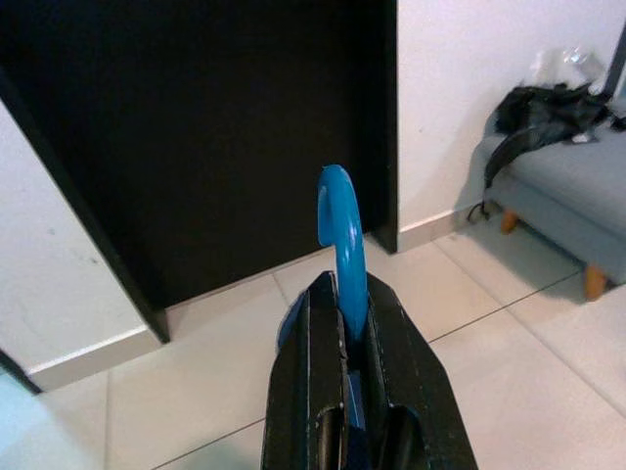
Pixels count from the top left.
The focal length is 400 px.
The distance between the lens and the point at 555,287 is 44.9 inches.
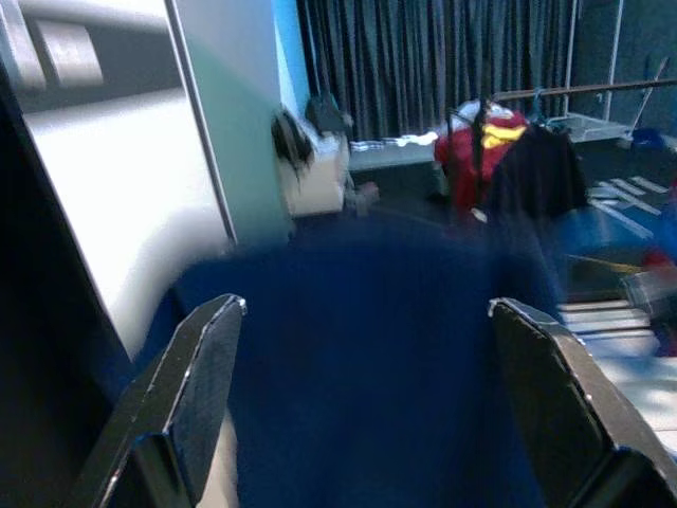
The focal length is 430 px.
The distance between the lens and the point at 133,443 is 2.6 inches.
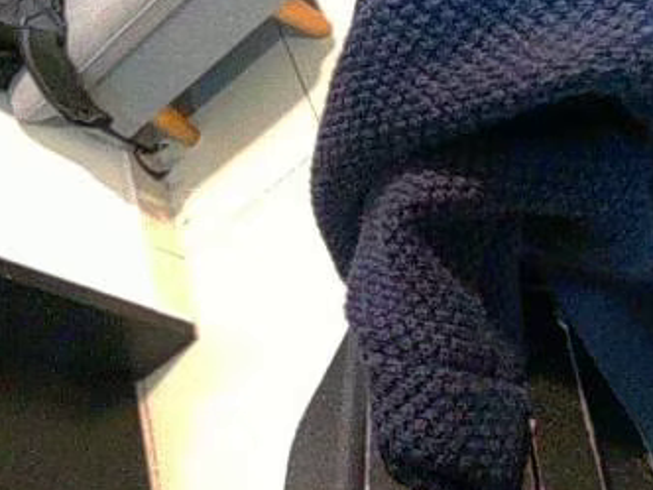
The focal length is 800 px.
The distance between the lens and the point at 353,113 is 2.7 inches.
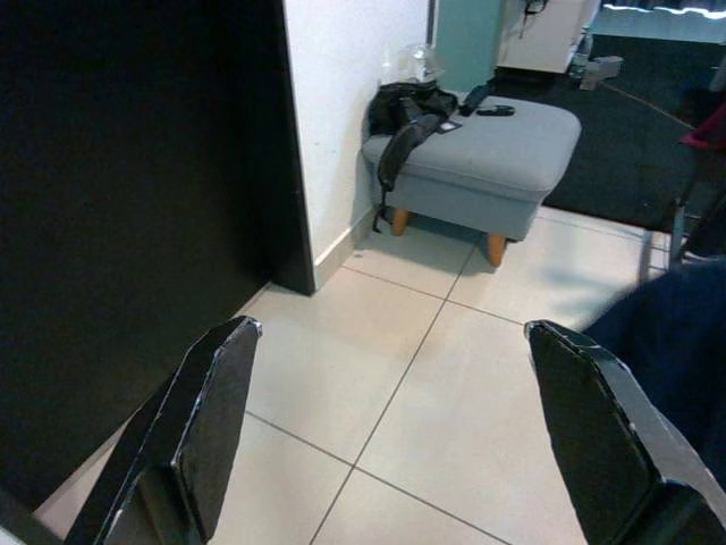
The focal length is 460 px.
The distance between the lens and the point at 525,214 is 48.7 inches.
